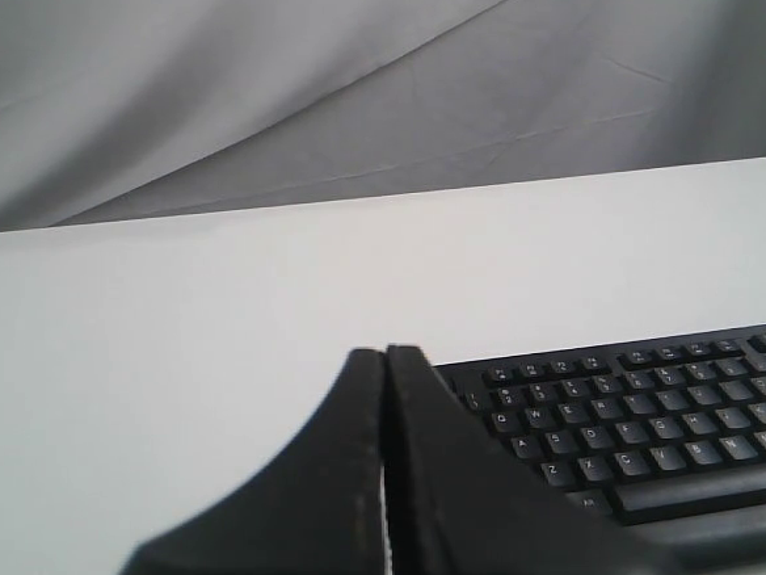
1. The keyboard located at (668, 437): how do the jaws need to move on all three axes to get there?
Right by 5.8 inches / down by 5.4 inches / forward by 7.0 inches.
